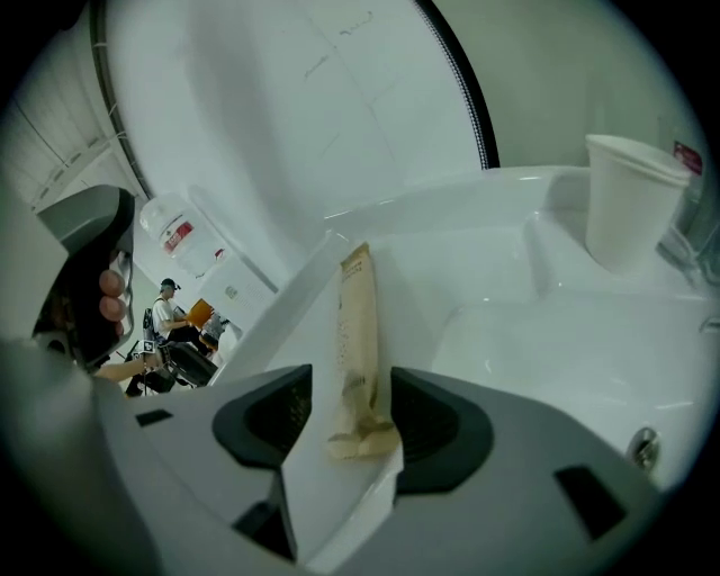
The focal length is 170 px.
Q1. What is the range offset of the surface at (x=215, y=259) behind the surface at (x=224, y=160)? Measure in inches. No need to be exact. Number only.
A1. 16

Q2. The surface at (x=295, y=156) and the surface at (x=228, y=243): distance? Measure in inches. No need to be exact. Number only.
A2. 31

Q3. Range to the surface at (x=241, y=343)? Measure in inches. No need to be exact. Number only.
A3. 7

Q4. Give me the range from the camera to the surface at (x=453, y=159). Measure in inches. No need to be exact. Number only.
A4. 6

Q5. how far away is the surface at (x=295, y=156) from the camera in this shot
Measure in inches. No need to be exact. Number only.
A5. 9

